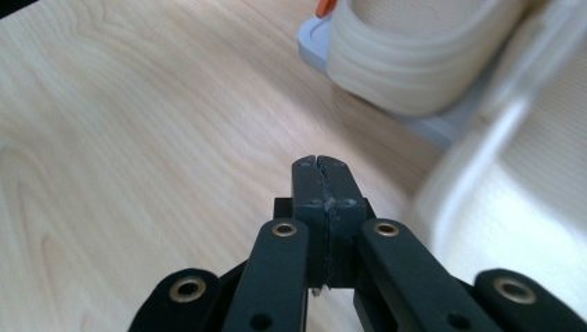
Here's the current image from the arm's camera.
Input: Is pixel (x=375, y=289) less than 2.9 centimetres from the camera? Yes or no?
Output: No
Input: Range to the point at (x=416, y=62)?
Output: Approx. 14.1 centimetres
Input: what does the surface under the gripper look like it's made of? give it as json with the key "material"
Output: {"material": "wood or wood-look laminate"}
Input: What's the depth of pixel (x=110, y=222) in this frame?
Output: Approx. 17.6 centimetres
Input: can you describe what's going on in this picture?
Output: a closed black gripper is pointing out over a pale surface with a wood grain pattern. off to the right there are some cream or white rounded items with a textured look, one sitting on a blue-grey base with a bit of orange beside it. the left side of the surface is mostly empty.
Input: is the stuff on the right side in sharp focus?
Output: no, it's pretty blurry
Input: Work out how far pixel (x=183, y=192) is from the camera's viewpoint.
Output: Approx. 18.1 centimetres
